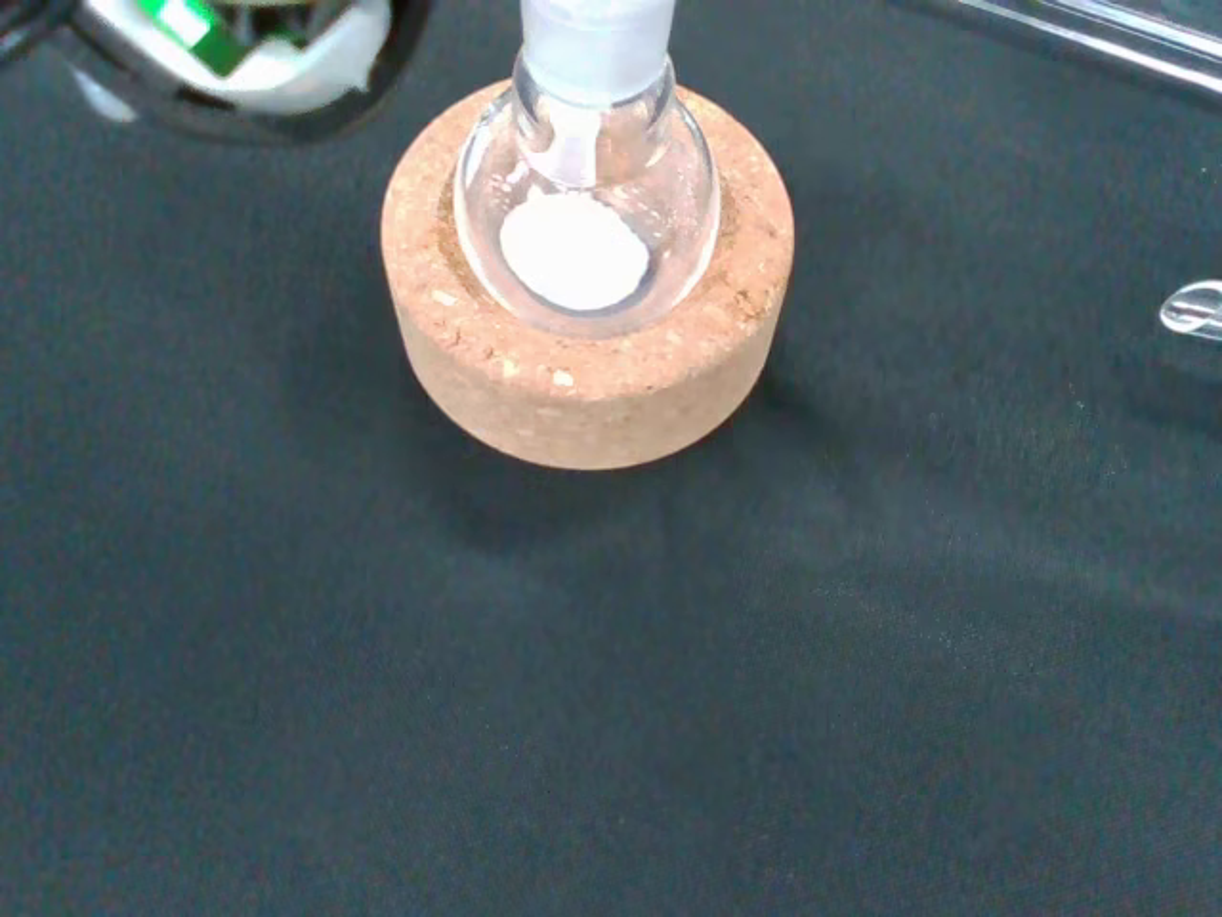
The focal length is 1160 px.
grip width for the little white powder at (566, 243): 0.025 meters
